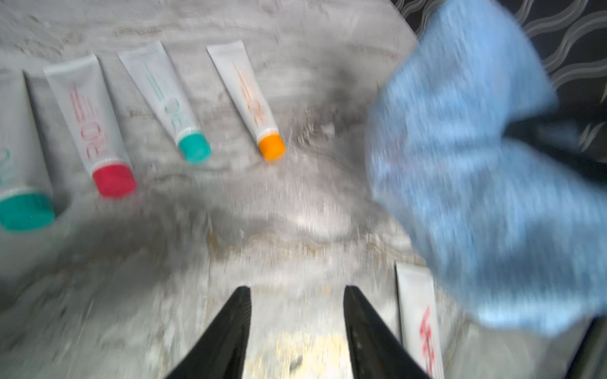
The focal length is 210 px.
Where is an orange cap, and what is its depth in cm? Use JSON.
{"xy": [272, 149], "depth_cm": 23.4}
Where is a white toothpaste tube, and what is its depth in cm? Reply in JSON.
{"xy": [230, 58], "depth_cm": 29.2}
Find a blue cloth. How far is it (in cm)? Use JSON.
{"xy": [502, 217], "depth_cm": 14.1}
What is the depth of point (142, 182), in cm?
21.6
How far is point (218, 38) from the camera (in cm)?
29.9
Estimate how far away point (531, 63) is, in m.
0.172
